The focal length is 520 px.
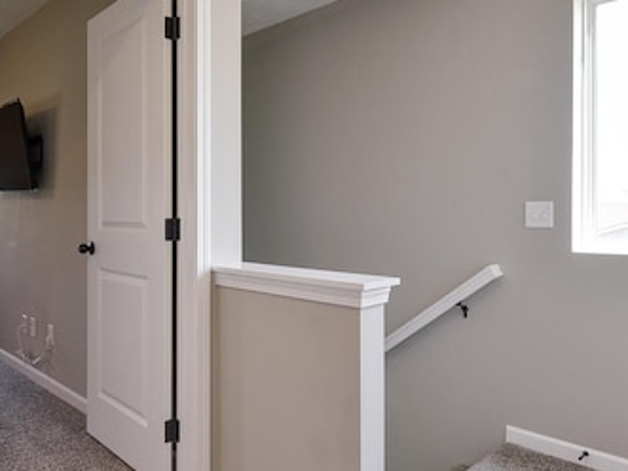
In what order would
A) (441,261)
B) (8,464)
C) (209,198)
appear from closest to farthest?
1. (209,198)
2. (8,464)
3. (441,261)

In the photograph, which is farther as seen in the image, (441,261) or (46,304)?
(46,304)

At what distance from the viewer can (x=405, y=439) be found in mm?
3057

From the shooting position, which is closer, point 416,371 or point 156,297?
point 156,297

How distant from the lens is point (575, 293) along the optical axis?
232cm

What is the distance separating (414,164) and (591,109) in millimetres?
922

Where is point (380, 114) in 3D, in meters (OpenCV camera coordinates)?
(0.40, -0.73, 3.09)

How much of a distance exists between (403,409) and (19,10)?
3.53 meters

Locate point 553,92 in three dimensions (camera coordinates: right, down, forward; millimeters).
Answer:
(1083, -655, 2343)

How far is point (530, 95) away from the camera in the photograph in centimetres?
242

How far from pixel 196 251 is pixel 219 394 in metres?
0.57

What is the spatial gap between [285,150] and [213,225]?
74.1 inches

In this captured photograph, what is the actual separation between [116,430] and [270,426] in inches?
37.1

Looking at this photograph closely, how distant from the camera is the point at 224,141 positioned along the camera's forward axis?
6.70 feet

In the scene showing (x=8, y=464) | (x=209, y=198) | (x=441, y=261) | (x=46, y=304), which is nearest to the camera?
(x=209, y=198)

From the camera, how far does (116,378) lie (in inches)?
94.3

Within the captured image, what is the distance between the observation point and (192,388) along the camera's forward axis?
203 cm

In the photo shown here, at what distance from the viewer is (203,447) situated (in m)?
2.03

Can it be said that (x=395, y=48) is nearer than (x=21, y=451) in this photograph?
No

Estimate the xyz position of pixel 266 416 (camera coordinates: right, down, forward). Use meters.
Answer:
(-0.17, 0.64, 1.88)

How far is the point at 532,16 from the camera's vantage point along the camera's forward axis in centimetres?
239

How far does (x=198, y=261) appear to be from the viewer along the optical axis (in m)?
1.99

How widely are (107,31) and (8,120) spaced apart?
4.66 ft
